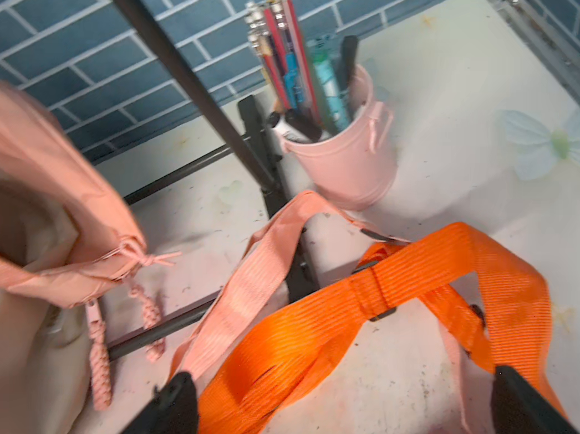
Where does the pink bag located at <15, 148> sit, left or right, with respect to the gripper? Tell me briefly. I'd say left.
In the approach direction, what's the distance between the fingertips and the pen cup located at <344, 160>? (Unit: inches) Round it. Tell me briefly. Still 9in.
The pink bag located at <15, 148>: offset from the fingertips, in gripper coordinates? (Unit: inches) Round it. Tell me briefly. Shift 11in to the left, 2in down and 10in forward.
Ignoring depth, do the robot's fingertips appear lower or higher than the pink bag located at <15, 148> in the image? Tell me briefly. In the image, the robot's fingertips appear lower than the pink bag located at <15, 148>.
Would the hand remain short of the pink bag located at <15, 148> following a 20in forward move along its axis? no
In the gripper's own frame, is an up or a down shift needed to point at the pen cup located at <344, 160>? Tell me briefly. Shift down.
